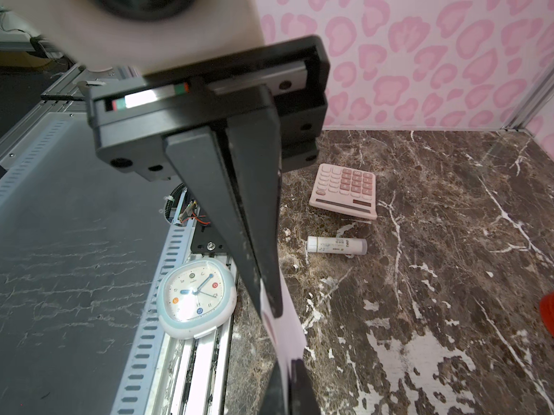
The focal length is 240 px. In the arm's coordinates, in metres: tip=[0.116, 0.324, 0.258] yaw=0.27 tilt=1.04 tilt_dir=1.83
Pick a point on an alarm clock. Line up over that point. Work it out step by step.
Alarm clock: at (197, 291)
Spot straight below the gripper: (285, 352)
Gap right in the picture ~ -0.121 m
Gap up in the picture ~ 0.092 m
Picture right, in the arm's axes = (cos(yaw), sin(yaw)) = (cos(0.27), sin(0.27)) = (0.964, 0.267)
Picture up, in the arm's axes = (-sin(yaw), cos(yaw)) = (-0.267, 0.964)
Move = gap right * picture right + gap up * picture up = -0.121 * (0.964, 0.267) + 0.092 * (-0.267, 0.964) = (-0.141, 0.056) m
Goal = tip + move = (0.116, 0.324) + (-0.141, 0.056) = (-0.025, 0.380) m
Length of the move = sqrt((-0.141)**2 + 0.056**2) = 0.152 m
Lined up before moving (within 0.02 m)? 0.152 >= 0.02, so no
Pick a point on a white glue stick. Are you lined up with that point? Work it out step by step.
White glue stick: at (319, 245)
Spot straight below the gripper: (285, 352)
Gap right in the picture ~ 0.058 m
Gap up in the picture ~ 0.167 m
Picture right, in the arm's axes = (cos(yaw), sin(yaw)) = (cos(0.27), sin(0.27)) = (0.964, 0.267)
Picture up, in the arm's axes = (-sin(yaw), cos(yaw)) = (-0.267, 0.964)
Move = gap right * picture right + gap up * picture up = 0.058 * (0.964, 0.267) + 0.167 * (-0.267, 0.964) = (0.011, 0.176) m
Goal = tip + move = (0.116, 0.324) + (0.011, 0.176) = (0.127, 0.500) m
Length of the move = sqrt(0.011**2 + 0.176**2) = 0.176 m
Lined up (within 0.02 m)? 0.176 >= 0.02, so no
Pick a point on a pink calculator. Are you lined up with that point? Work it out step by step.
Pink calculator: at (343, 192)
Spot straight below the gripper: (285, 352)
Gap right in the picture ~ 0.112 m
Gap up in the picture ~ 0.271 m
Picture right, in the arm's axes = (cos(yaw), sin(yaw)) = (cos(0.27), sin(0.27)) = (0.964, 0.267)
Picture up, in the arm's axes = (-sin(yaw), cos(yaw)) = (-0.267, 0.964)
Move = gap right * picture right + gap up * picture up = 0.112 * (0.964, 0.267) + 0.271 * (-0.267, 0.964) = (0.036, 0.291) m
Goal = tip + move = (0.116, 0.324) + (0.036, 0.291) = (0.152, 0.615) m
Length of the move = sqrt(0.036**2 + 0.291**2) = 0.293 m
Lined up (within 0.02 m)? 0.293 >= 0.02, so no
